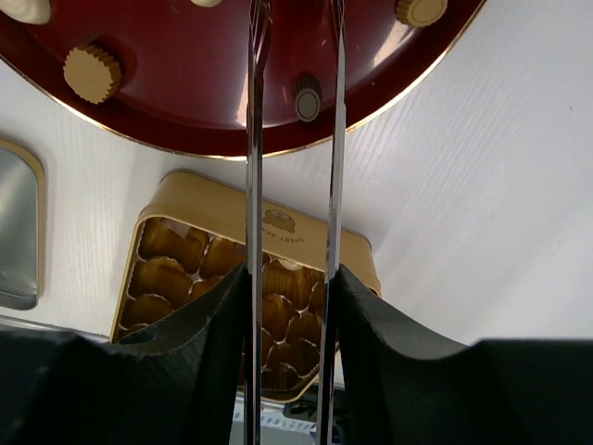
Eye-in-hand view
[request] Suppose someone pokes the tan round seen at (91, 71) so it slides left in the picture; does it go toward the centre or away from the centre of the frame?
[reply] Away from the centre
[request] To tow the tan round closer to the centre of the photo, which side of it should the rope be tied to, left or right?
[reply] Right
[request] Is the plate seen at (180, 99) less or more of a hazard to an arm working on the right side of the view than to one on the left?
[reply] Less
